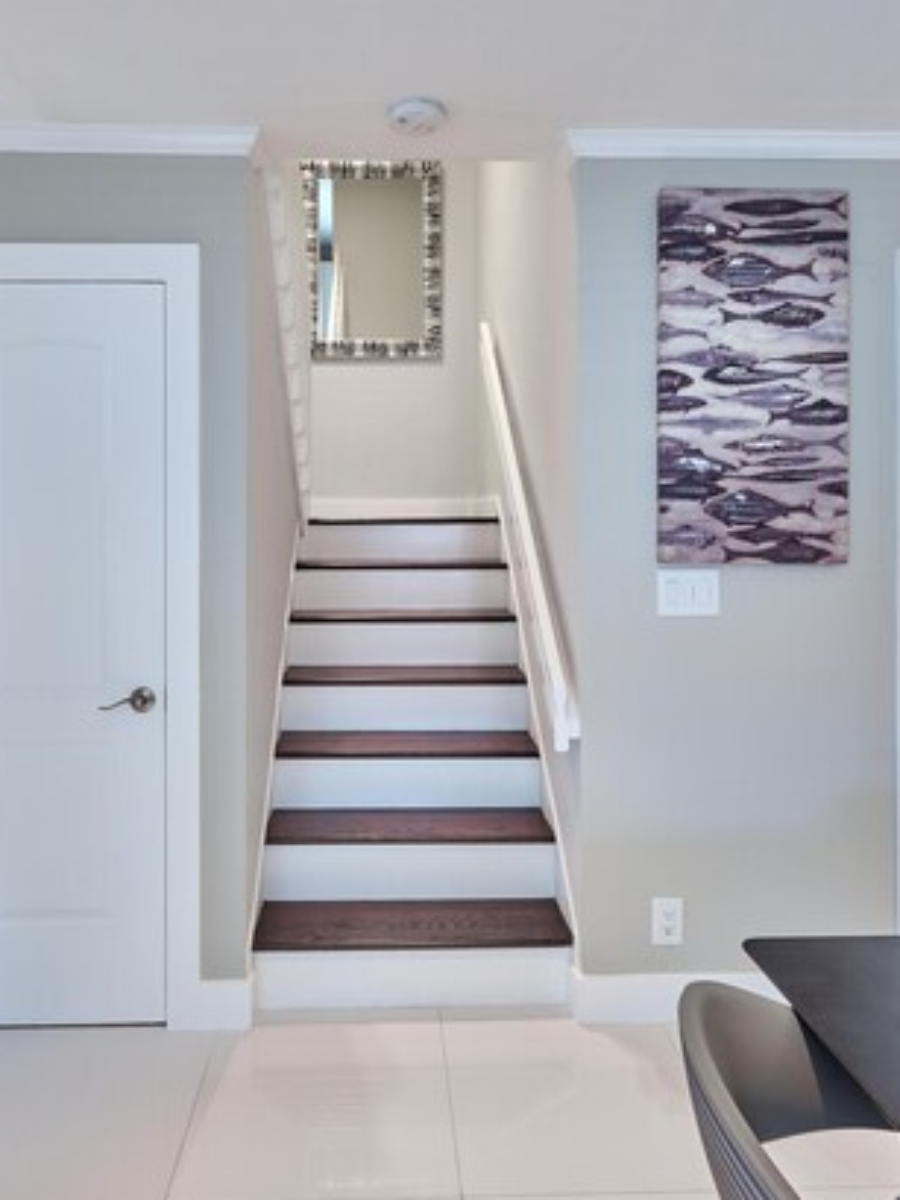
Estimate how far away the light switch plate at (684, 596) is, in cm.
257.4
